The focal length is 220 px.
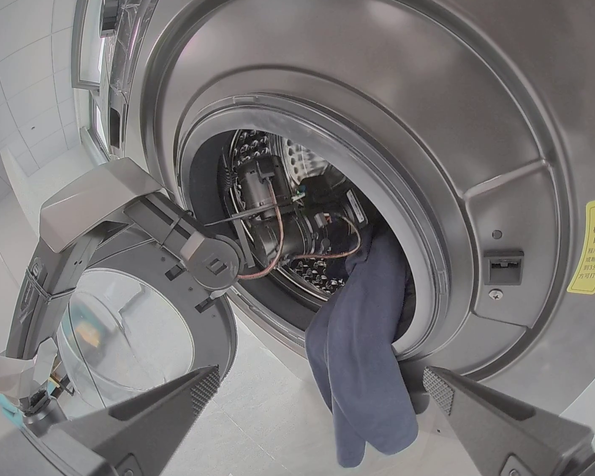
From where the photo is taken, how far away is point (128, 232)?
12.04 inches

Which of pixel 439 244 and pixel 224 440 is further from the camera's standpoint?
pixel 224 440

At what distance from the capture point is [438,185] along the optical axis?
93mm

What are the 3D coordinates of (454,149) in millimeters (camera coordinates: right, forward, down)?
(67, 79, -41)

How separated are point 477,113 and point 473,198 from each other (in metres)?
0.040

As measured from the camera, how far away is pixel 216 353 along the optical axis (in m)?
0.378

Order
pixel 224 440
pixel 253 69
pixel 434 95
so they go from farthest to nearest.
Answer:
pixel 224 440 → pixel 253 69 → pixel 434 95

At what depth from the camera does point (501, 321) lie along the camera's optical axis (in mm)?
102

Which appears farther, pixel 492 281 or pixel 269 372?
pixel 269 372

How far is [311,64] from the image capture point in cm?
9.4

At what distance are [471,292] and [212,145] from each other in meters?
0.249

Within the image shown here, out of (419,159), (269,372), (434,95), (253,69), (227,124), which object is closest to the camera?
(434,95)

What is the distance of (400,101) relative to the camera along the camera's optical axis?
8.2cm

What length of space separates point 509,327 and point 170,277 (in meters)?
0.422

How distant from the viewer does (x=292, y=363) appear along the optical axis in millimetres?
503

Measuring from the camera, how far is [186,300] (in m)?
0.347

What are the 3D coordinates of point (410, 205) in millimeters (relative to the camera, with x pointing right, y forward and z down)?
(58, 106, -18)

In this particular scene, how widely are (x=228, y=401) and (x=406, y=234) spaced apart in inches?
34.42

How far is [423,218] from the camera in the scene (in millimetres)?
105

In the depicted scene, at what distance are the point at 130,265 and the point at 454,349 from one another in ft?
1.462

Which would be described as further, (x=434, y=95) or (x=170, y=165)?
(x=170, y=165)

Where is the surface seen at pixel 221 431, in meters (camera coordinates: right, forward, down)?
(-0.272, 0.552, 0.638)

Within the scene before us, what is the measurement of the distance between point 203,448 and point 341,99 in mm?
939
